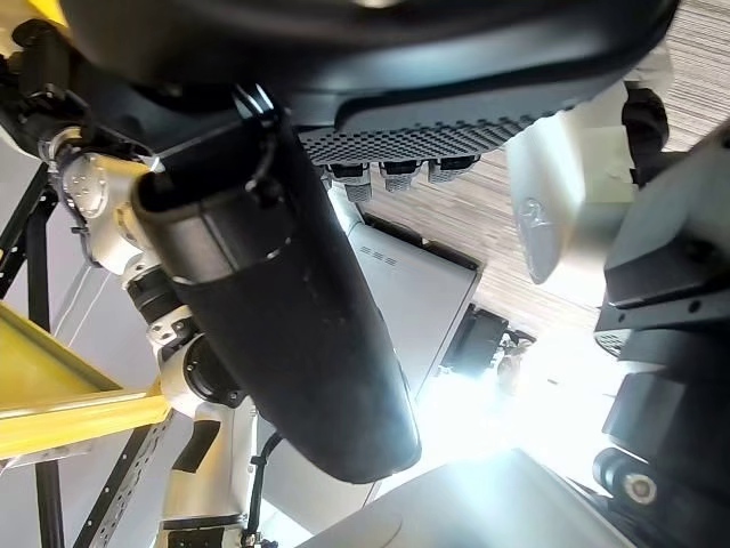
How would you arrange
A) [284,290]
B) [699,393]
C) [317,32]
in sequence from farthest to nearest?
[699,393], [284,290], [317,32]

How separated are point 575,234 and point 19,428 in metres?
0.505

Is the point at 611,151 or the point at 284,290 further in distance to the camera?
the point at 611,151

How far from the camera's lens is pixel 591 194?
191 millimetres

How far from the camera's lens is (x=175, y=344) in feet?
1.005

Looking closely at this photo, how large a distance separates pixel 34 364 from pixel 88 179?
0.319m

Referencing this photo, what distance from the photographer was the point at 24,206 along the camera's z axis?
0.567 meters

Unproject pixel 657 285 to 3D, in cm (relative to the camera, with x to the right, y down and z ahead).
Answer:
(8.3, 0.1, 10.1)

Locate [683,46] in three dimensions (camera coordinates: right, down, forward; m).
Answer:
(0.446, -0.335, 0.488)

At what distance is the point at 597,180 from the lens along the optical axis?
191 millimetres

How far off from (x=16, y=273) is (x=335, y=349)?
80.2cm

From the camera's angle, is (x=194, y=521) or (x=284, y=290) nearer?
(x=284, y=290)

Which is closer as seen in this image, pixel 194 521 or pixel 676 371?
pixel 676 371

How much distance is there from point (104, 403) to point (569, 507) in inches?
20.26

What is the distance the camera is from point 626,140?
195 mm

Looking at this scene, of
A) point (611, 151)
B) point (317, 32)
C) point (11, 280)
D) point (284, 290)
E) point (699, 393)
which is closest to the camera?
point (317, 32)

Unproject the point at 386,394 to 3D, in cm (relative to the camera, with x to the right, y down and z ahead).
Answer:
(0.4, 2.6, 8.0)

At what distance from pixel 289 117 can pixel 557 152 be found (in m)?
0.197

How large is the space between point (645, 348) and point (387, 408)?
82 mm

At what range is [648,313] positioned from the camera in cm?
10.4

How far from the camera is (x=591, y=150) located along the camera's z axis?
19.5 centimetres

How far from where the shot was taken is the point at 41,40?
0.938ft

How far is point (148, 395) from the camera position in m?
0.490
